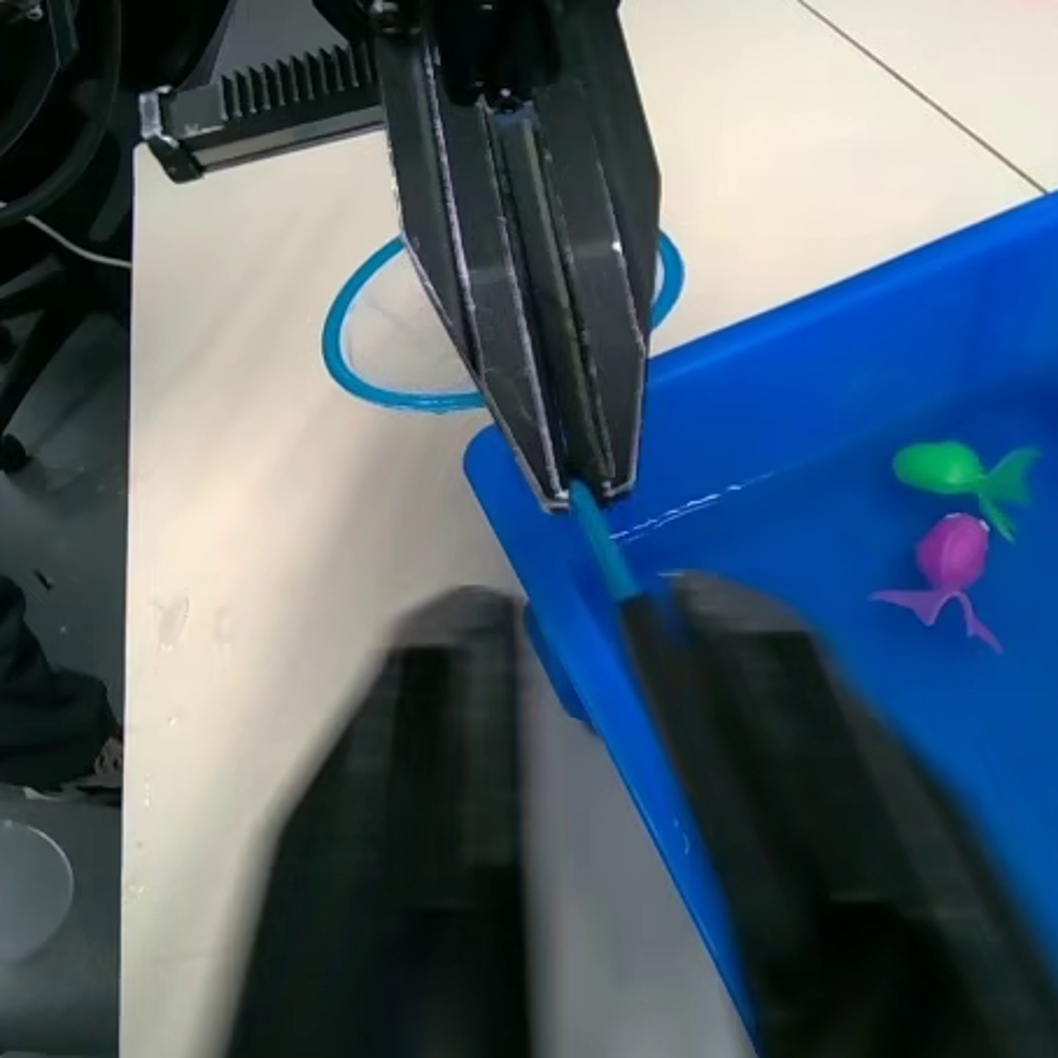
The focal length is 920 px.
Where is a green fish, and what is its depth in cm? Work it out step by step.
Location: (937, 467)
Endpoints: (926, 442), (1029, 498)
Size in the image = √((1029 - 926)² + (498 - 442)²) = 117 px
True size ≈ 3.3 cm
Distance from the camera = focal length × true size / size in the image = 920 × 3.3 / 117 = 25.9 cm
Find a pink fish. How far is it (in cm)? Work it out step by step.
Location: (954, 553)
Endpoints: (939, 617), (976, 516)
Size in the image = √((976 - 939)² + (617 - 516)²) = 108 px
True size ≈ 2.9 cm
Distance from the camera = focal length × true size / size in the image = 920 × 2.9 / 108 = 24.7 cm
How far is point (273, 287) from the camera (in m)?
0.437
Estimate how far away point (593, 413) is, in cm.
10.6
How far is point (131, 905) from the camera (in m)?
0.258
